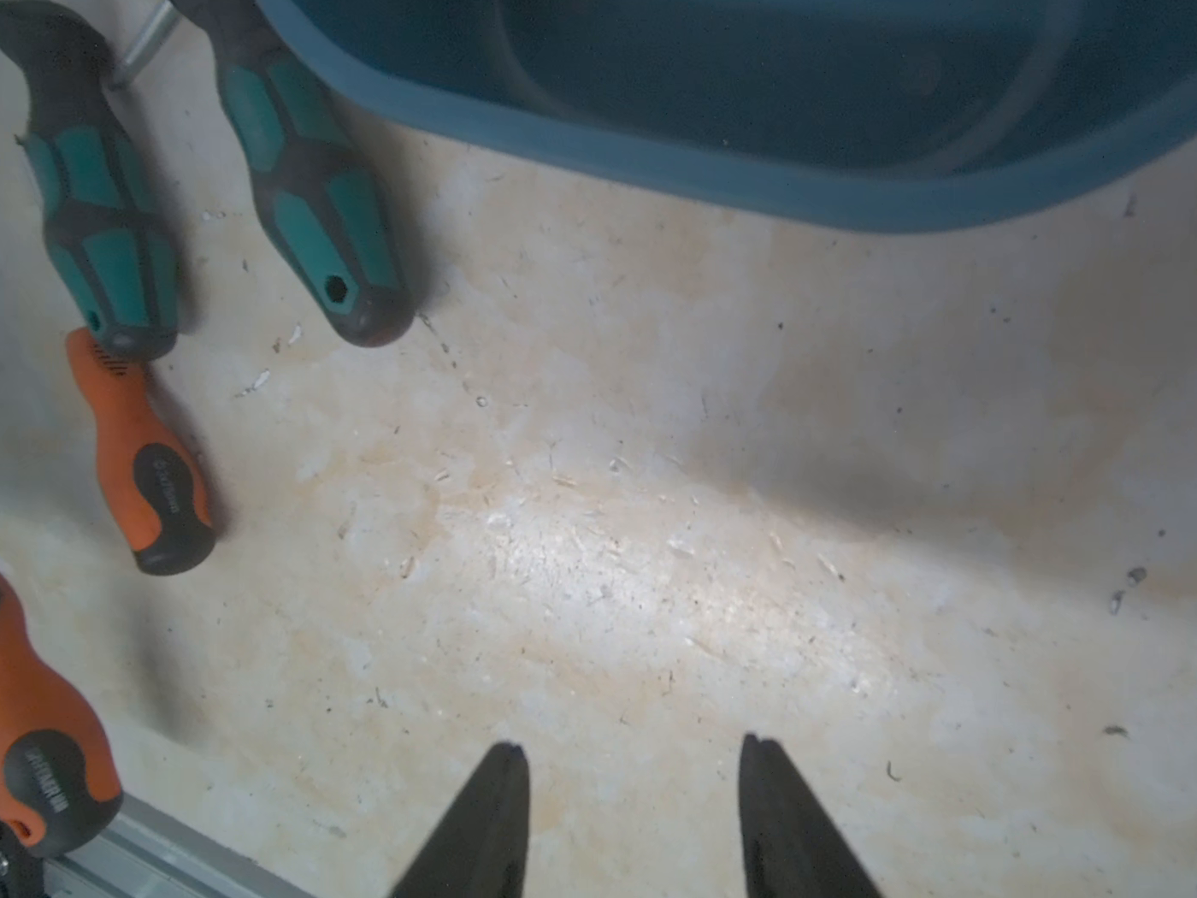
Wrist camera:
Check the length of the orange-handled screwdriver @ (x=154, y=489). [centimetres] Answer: 8.5
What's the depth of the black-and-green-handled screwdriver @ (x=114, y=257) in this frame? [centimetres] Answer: 17.1
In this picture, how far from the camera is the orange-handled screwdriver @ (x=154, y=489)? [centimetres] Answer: 18.9
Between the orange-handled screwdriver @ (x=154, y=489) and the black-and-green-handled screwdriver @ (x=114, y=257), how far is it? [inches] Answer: 2.7
